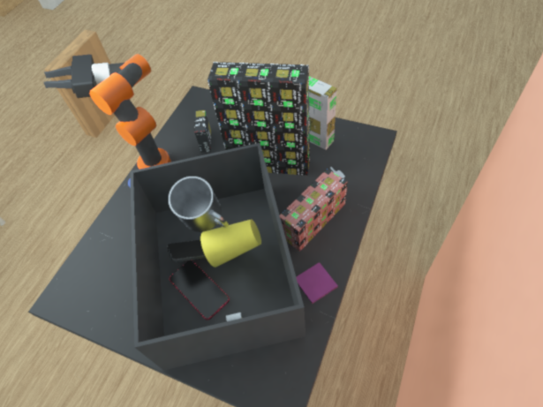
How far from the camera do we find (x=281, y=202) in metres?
1.072

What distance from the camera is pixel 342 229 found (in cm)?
101.3

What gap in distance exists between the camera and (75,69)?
1.220m

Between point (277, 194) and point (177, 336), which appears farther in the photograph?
point (277, 194)

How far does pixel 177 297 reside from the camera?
3.104 ft

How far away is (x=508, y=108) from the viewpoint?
228.1 cm

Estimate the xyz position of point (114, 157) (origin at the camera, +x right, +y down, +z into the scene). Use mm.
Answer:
(-867, -253, 2318)

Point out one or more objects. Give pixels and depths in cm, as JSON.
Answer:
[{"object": "box", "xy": [202, 131], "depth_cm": 112.3}, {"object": "mug", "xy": [194, 202], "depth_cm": 92.8}, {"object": "phone", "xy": [199, 290], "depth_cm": 94.4}]

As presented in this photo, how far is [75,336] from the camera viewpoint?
1.764 m

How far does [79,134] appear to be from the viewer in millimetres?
2442

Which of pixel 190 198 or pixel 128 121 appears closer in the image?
pixel 190 198

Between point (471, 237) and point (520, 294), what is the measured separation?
1.582 feet

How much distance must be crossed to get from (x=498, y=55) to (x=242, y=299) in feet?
7.865

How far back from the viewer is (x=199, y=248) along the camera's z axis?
0.953 m

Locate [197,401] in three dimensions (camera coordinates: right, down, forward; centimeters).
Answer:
(-27.9, 74.4, 158.5)

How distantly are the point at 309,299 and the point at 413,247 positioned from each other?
3.583ft

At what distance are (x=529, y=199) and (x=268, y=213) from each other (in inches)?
22.22

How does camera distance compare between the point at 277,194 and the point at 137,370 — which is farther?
the point at 137,370
